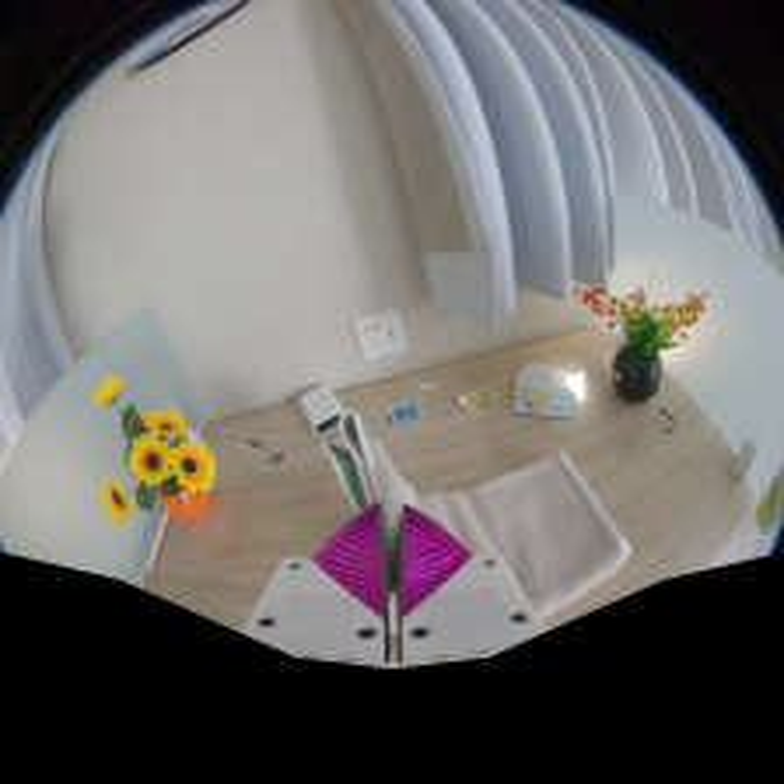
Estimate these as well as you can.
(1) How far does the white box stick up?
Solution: approximately 0.027m
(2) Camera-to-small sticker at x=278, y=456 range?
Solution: approximately 0.506m
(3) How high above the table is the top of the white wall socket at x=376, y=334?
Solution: approximately 0.130m
